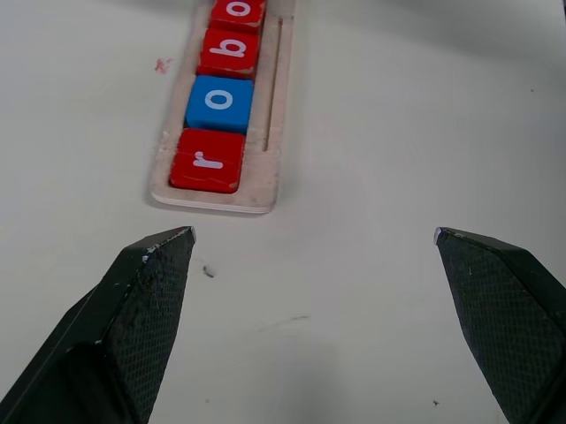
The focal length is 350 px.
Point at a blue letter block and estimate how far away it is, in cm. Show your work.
Position in the image: (221, 101)
Opposite edges: (189, 100), (250, 107)
Size in the image = sqrt((250 - 189)**2 + (107 - 100)**2) = 61 px
Real size ~ 3.1 cm
Depth = focal length * real size / size in the image = 350 * 3.1 / 61 = 17.8 cm
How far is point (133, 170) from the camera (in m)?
0.162
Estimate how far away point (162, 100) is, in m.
0.182
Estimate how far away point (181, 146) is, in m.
0.164
